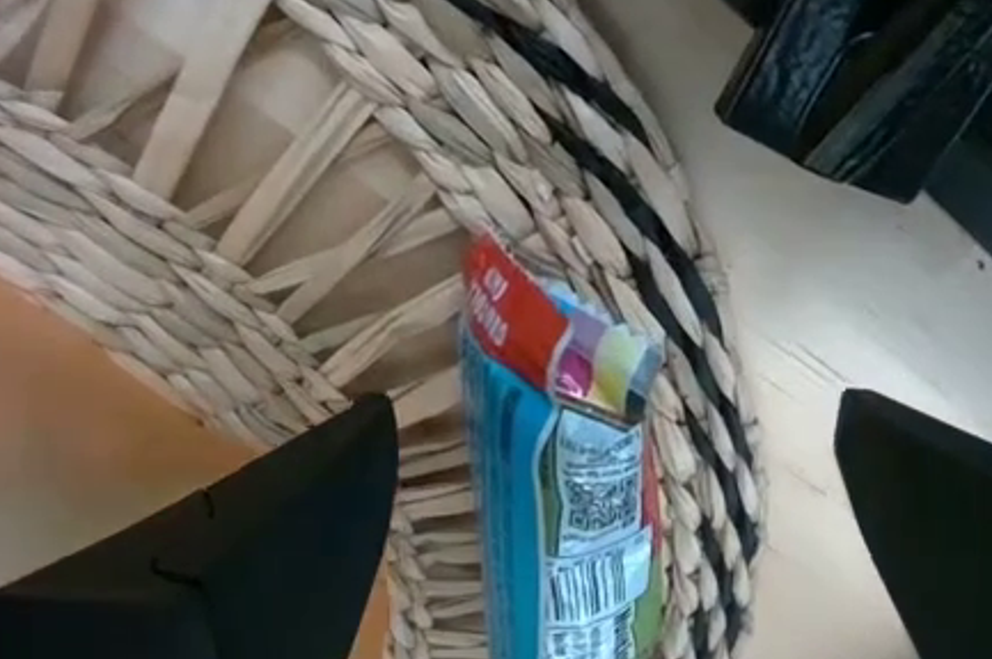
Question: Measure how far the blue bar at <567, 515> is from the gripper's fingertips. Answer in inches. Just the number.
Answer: 0.7

